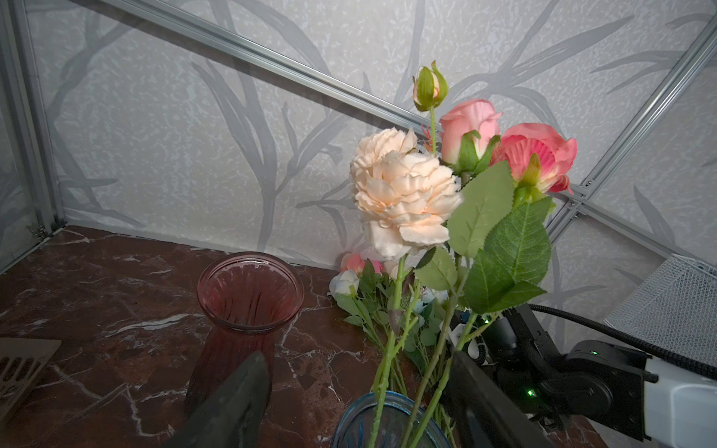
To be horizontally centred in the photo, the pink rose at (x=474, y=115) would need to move left.
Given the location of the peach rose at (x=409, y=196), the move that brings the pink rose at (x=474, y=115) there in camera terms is 6 cm to the left, 7 cm down and 5 cm back.
